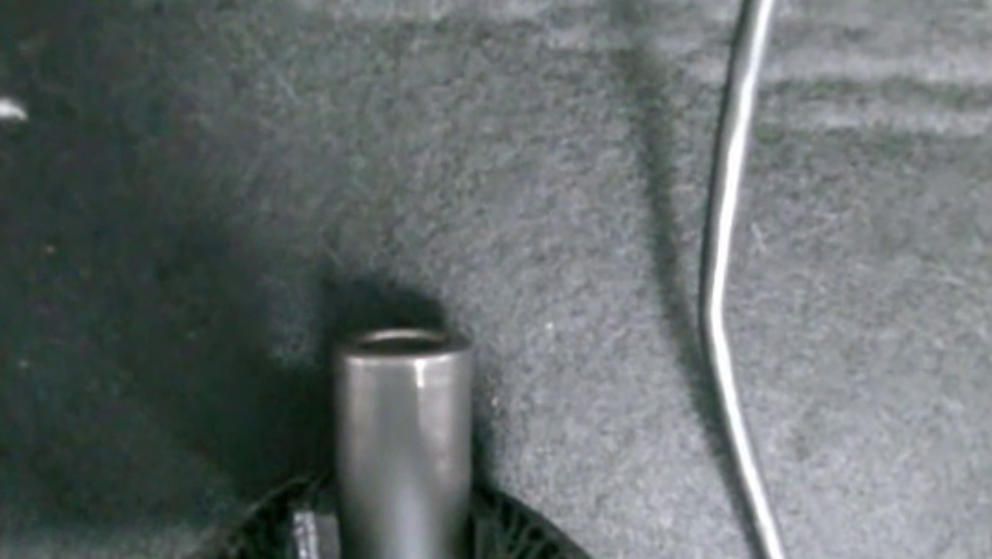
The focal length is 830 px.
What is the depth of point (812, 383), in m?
0.13
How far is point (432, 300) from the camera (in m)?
0.12
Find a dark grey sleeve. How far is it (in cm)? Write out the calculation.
Pixel: (405, 466)
Opposite edges: (337, 470), (473, 470)
Size in the image = 473 - 337 = 136 px
Physical size: about 1.8 cm
Distance from the camera = focal length * physical size / size in the image = 830 * 1.8 / 136 = 11.0 cm
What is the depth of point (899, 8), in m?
0.12
